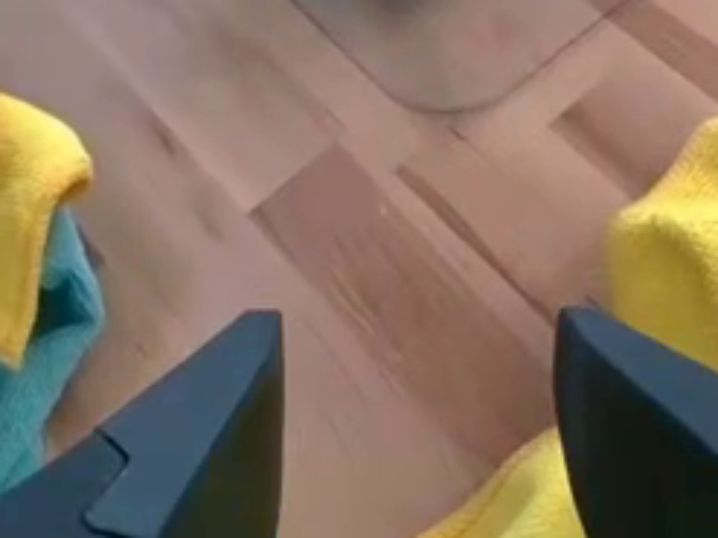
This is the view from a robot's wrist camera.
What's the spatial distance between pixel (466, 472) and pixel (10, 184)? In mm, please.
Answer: 152
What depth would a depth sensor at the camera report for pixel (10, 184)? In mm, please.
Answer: 267
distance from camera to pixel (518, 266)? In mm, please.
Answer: 287
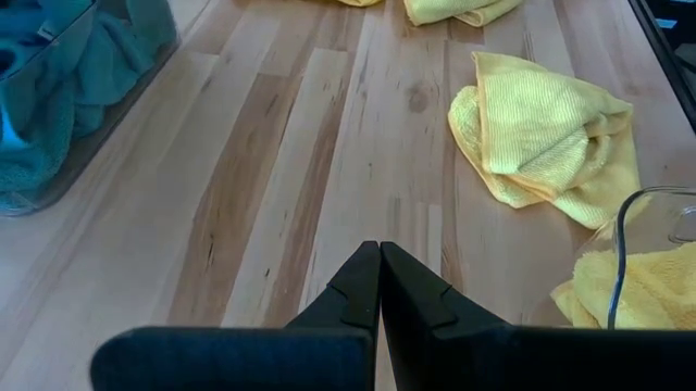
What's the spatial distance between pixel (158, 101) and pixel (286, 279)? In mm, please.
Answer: 204
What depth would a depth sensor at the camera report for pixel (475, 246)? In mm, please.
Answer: 247
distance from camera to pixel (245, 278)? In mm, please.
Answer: 228
